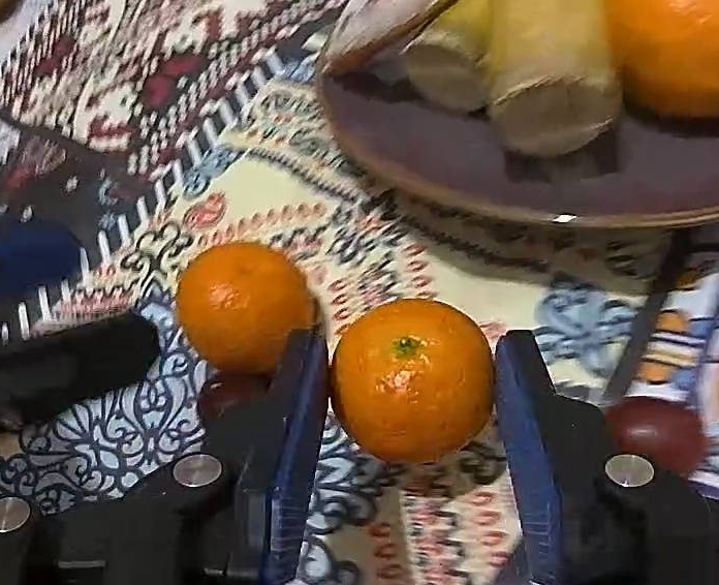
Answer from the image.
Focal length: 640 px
depth of the surface at x=253, y=218: 0.206 m
farther from viewpoint the surface at x=320, y=324 vs the surface at x=433, y=577: The surface at x=320, y=324
the surface at x=372, y=576 or the surface at x=448, y=103 farther away: The surface at x=448, y=103
the surface at x=513, y=192 to the surface at x=320, y=324 straight line: 0.065 m
the surface at x=513, y=192 camera distance: 0.160 m
range to the surface at x=115, y=196: 0.231 m
distance from the surface at x=115, y=196 to the surface at x=253, y=218: 0.065 m
spatial distance the surface at x=448, y=103 to the surface at x=372, y=576: 0.144 m
